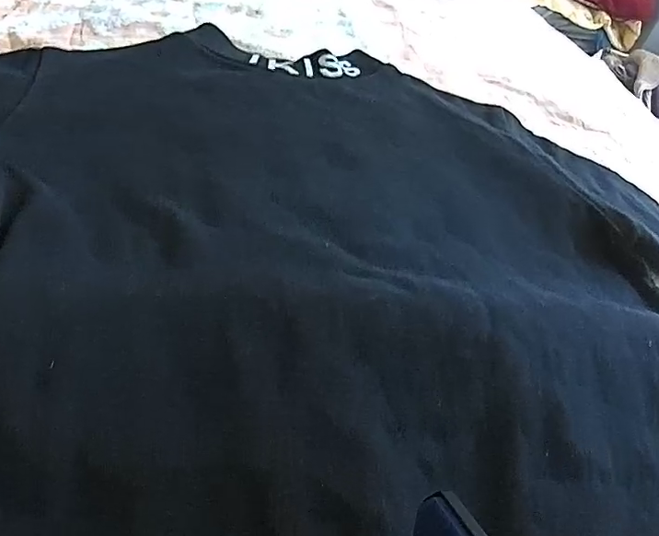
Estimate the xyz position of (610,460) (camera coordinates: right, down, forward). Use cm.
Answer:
(13.1, 7.7, 22.2)

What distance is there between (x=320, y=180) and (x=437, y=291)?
0.318 feet

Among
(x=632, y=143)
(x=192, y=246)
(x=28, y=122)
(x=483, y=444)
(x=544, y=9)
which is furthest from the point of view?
(x=544, y=9)

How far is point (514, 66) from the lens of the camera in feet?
2.077

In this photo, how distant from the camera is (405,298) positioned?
0.761 ft

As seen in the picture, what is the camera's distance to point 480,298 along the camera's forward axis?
0.809 ft

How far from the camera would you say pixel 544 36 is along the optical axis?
2.871 ft

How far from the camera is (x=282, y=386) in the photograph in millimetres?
189

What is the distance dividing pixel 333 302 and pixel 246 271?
0.038 metres

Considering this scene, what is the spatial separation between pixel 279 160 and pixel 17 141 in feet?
0.455

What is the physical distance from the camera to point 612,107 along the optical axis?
2.162ft

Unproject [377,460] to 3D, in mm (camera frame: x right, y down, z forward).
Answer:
(18, 63, 184)

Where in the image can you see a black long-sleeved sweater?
(272,347)

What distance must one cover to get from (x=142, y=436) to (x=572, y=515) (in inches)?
6.68

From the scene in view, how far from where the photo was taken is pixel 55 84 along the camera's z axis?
30.0cm

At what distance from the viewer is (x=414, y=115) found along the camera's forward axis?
39.6cm

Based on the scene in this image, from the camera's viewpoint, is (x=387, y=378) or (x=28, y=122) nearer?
(x=387, y=378)

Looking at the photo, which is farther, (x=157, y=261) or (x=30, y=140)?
(x=30, y=140)
